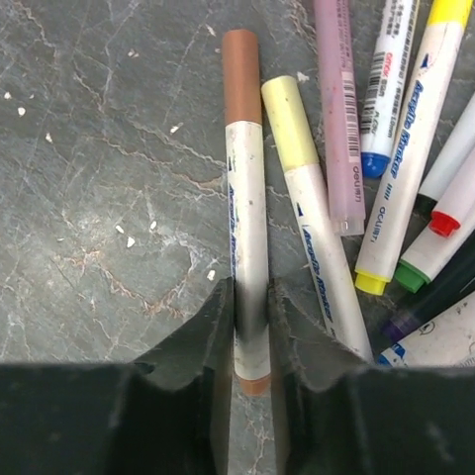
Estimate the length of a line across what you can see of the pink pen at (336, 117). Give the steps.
True size: about 1.1 cm
Edges: (322, 118), (356, 116)
Size in pixels = sqrt((356 - 322)^2 + (118 - 116)^2) = 34 px
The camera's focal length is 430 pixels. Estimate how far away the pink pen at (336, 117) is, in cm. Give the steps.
Distance from the camera = focal length * true size / size in pixels = 430 * 1.1 / 34 = 13.9 cm
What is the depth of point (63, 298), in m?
0.156
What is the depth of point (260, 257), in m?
0.143
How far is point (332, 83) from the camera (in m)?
0.136
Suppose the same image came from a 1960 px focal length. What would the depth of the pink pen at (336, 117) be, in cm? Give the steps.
Distance from the camera = focal length * true size / size in pixels = 1960 * 1.1 / 34 = 63.4 cm
